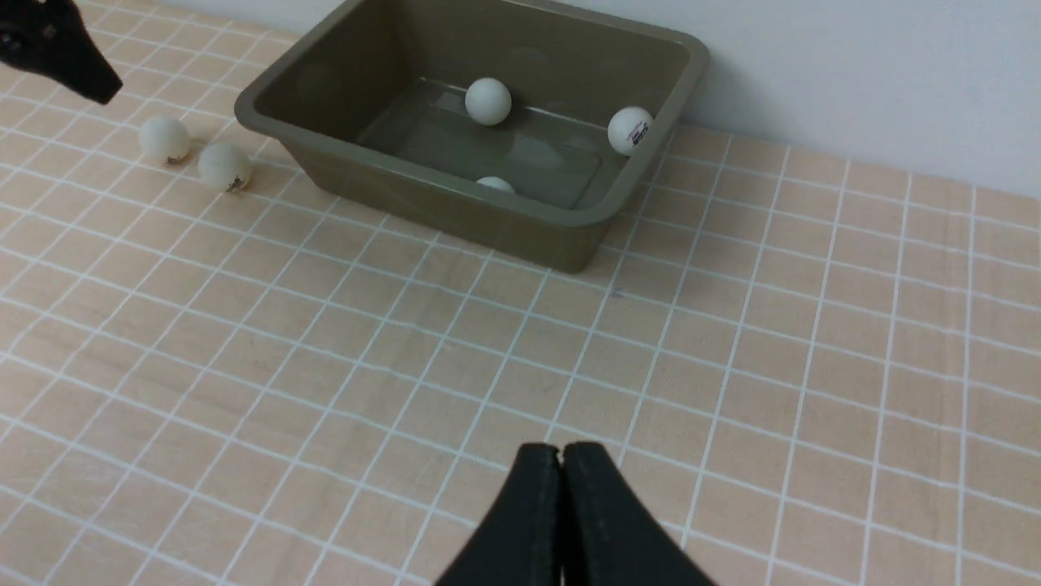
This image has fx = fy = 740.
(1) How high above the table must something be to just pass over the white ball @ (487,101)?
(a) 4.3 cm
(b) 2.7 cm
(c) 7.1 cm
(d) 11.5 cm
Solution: a
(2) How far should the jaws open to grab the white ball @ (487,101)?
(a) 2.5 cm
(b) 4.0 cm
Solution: b
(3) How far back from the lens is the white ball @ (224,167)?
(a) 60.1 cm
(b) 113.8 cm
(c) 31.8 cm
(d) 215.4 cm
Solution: a
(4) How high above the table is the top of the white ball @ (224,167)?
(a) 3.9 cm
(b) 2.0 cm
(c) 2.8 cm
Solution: a
